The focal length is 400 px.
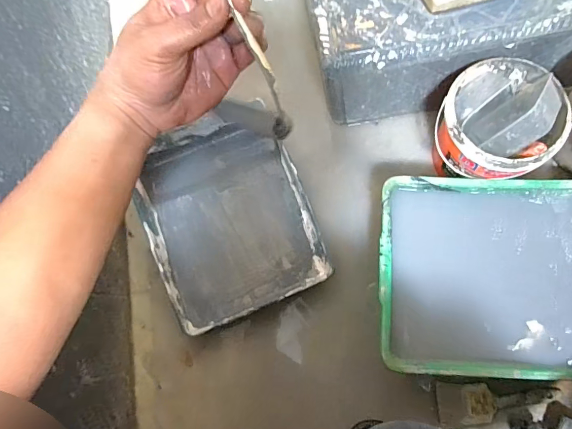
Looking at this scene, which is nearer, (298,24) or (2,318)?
(2,318)

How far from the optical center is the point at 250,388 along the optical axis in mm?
735

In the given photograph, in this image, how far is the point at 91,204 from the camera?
0.336 m

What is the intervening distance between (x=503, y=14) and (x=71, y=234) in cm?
65.7

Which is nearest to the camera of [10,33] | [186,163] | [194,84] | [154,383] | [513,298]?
[194,84]

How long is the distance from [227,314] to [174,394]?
17.1 cm

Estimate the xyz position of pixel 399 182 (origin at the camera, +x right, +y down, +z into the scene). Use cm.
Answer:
(18.8, -5.3, 63.5)

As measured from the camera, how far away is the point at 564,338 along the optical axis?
1.752 ft

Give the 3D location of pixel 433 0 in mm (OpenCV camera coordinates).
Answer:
(227, -328, 586)

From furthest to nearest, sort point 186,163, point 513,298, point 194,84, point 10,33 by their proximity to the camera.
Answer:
point 186,163
point 10,33
point 513,298
point 194,84

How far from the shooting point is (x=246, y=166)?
819mm

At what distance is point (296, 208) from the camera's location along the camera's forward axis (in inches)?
29.78

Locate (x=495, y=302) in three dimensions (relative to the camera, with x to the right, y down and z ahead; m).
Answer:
(0.335, 0.141, 0.590)

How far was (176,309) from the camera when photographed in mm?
721

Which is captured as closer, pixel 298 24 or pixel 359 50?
pixel 359 50

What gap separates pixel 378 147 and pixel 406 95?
0.118 metres

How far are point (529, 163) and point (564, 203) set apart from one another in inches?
4.35

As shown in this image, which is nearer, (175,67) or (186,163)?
(175,67)

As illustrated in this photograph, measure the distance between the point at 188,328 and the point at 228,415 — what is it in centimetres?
17.5

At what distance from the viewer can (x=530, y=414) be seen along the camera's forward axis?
605 millimetres

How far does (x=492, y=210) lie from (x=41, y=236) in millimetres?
591

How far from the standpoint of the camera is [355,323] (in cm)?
70.1

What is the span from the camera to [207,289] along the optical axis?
2.411 feet
